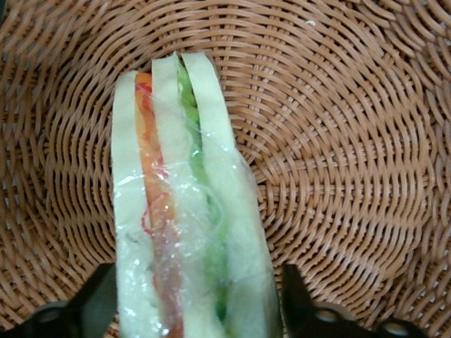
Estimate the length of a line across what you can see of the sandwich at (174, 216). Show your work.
Physical span ≈ 5.2 cm
Opposite edges: (115, 220), (258, 212)
Apparent span = sqrt((258 - 115)^2 + (220 - 212)^2) = 143 px
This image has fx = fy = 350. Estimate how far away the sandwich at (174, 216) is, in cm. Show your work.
Distance from the camera = focal length * physical span / apparent span = 350 * 5.2 / 143 = 12.7 cm
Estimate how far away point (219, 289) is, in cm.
11.0
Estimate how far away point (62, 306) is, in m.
0.12
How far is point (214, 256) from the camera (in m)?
0.12
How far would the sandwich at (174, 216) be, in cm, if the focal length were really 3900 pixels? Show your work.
Distance from the camera = focal length * physical span / apparent span = 3900 * 5.2 / 143 = 141.8 cm
